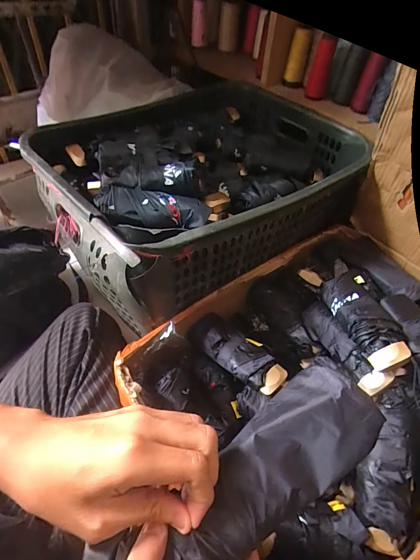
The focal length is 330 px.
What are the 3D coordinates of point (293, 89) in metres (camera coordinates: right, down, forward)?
(0.189, -0.431, 0.743)

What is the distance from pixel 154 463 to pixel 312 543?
0.347 meters

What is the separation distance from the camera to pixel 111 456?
185 millimetres

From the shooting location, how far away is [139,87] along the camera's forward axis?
2.434 ft

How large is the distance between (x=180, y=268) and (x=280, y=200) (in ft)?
0.609

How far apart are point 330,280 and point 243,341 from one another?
0.178 m

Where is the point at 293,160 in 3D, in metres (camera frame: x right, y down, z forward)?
(0.173, -0.246, 0.679)

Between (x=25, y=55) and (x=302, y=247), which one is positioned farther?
(x=25, y=55)

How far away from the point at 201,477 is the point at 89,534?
6.8cm

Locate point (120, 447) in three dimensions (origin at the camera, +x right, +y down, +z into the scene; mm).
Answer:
(-51, 95, 187)

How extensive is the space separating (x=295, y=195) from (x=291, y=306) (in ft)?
0.611

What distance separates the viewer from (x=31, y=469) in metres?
0.196

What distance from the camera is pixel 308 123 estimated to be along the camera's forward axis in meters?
0.716

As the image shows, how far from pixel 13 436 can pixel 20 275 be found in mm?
417

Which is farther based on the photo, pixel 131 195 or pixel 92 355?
pixel 92 355

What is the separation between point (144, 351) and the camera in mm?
484

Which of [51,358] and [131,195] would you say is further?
[51,358]

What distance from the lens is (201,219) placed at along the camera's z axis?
17.72 inches

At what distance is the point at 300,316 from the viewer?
559 mm

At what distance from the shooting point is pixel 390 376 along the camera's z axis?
465mm

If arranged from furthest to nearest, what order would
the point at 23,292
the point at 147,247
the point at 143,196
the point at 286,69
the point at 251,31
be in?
the point at 251,31
the point at 286,69
the point at 23,292
the point at 143,196
the point at 147,247

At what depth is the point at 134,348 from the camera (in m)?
0.477

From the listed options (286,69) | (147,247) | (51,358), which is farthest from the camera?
(286,69)
